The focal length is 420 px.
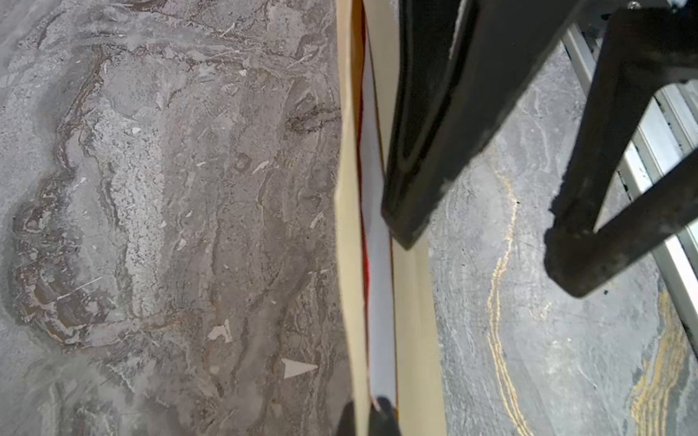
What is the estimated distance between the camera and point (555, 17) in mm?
63

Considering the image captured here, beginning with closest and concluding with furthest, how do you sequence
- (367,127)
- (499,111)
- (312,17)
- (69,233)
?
(499,111) → (367,127) → (69,233) → (312,17)

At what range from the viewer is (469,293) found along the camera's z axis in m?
0.246

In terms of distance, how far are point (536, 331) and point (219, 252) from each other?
194 millimetres

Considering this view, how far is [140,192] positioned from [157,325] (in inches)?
3.33

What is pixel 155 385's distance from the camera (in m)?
0.245

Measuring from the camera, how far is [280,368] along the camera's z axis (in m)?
0.242

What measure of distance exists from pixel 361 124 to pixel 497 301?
0.572 feet

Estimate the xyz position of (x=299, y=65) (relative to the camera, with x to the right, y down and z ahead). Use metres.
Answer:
(-0.038, -0.109, 0.314)

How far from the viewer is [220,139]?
296 mm

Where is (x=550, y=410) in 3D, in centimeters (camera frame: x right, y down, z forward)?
(10.7, 9.4, 22.2)

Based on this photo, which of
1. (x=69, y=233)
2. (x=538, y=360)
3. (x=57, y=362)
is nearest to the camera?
(x=538, y=360)

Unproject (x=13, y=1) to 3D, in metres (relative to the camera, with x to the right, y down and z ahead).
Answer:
(-0.285, -0.175, 0.361)

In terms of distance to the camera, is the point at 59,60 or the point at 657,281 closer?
the point at 657,281

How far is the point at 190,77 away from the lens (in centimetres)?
31.7

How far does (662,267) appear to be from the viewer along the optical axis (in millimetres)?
245

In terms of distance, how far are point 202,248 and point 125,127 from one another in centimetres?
10.9

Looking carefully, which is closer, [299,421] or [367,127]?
[367,127]

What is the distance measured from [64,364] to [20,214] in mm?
104

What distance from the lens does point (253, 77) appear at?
313 millimetres

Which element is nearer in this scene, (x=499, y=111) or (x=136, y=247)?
(x=499, y=111)

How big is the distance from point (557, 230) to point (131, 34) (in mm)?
353

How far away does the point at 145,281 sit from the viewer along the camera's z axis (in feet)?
0.872
